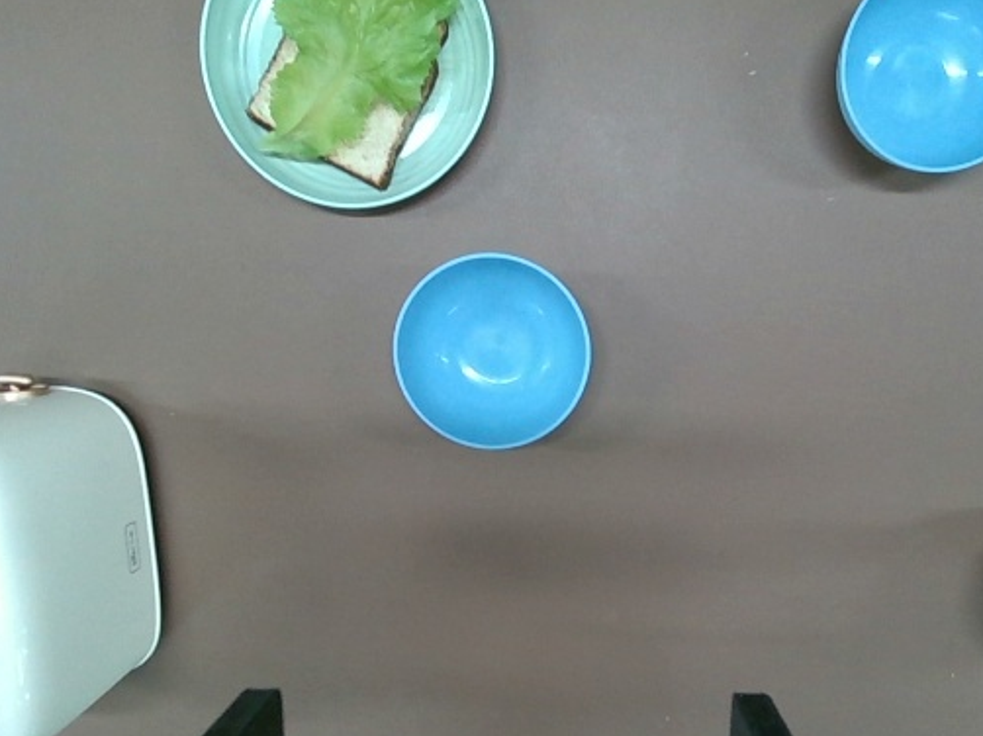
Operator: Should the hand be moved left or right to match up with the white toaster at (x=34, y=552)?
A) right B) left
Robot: B
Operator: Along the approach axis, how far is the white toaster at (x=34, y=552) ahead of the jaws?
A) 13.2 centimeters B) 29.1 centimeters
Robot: B
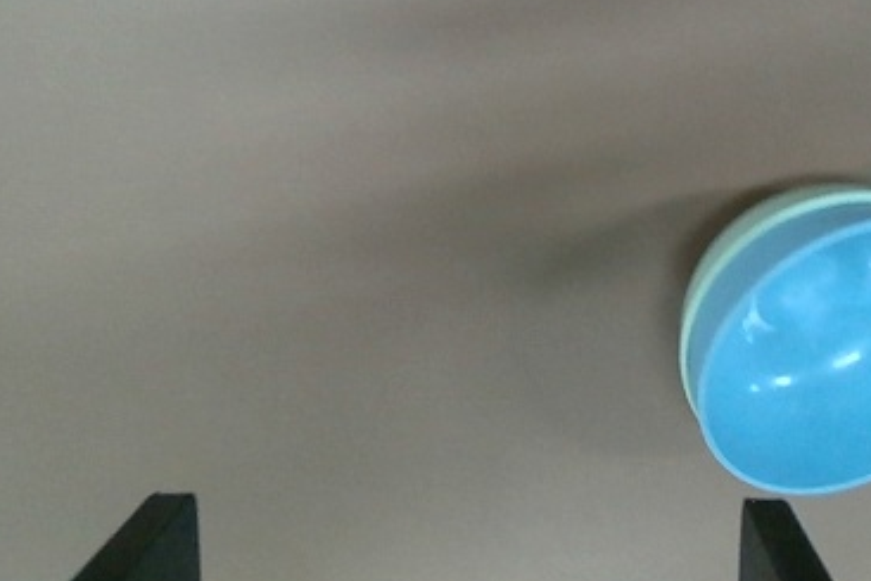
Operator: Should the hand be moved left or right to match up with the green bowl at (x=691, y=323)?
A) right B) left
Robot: A
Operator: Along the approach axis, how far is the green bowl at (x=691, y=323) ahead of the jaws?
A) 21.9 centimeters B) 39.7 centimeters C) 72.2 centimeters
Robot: A
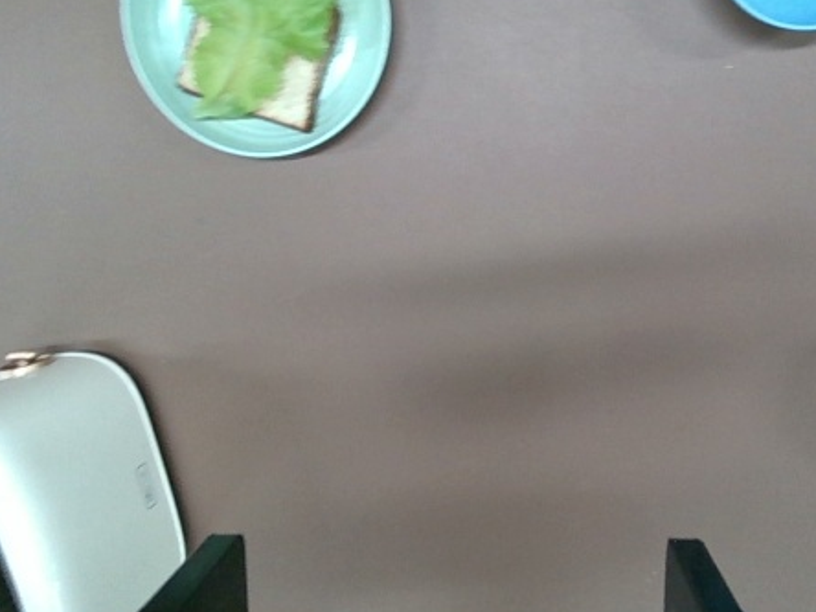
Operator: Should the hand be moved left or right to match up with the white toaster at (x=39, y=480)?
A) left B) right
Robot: A
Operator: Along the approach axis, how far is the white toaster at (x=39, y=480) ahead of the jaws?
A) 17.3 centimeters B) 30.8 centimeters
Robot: B
